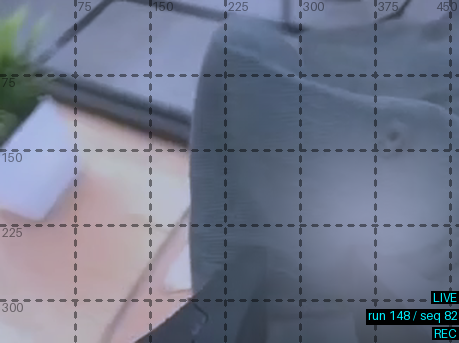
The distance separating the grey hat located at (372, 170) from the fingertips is 1.1 inches.
